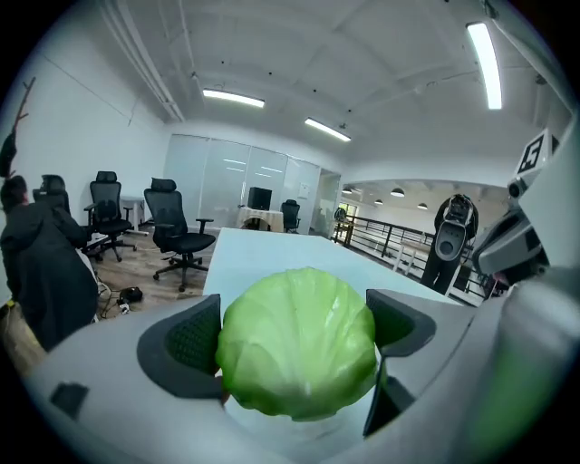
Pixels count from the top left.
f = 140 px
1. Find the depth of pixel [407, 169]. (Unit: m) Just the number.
2.53
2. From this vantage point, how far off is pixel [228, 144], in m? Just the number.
3.05
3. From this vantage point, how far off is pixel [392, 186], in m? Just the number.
3.96
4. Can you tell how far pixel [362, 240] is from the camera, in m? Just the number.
4.13
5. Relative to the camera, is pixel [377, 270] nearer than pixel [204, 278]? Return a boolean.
True
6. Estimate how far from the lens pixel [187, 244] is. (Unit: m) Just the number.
1.16
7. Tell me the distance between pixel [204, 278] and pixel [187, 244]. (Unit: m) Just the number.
0.45
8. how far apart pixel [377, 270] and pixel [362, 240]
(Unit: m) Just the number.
4.02
